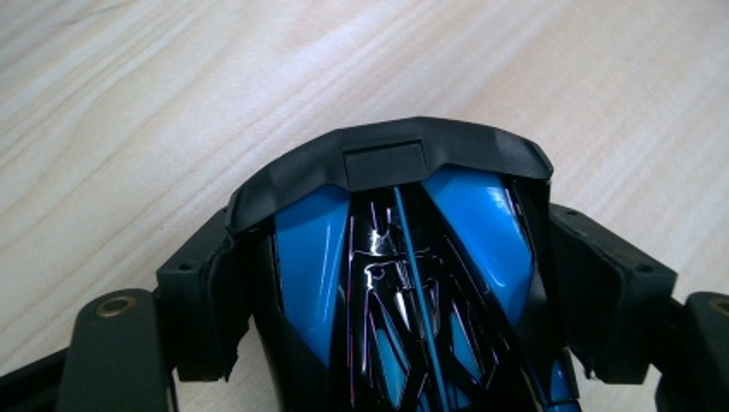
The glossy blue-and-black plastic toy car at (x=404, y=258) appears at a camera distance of 3.0 inches.
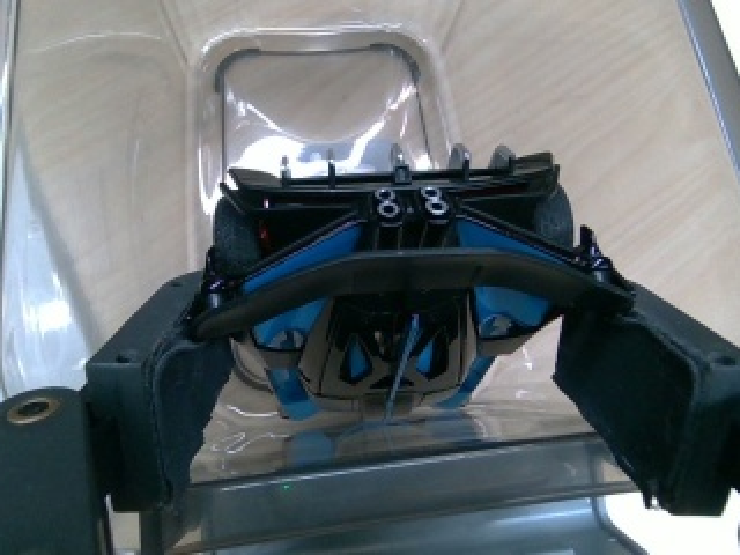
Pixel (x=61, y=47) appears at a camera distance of 9.6 inches.
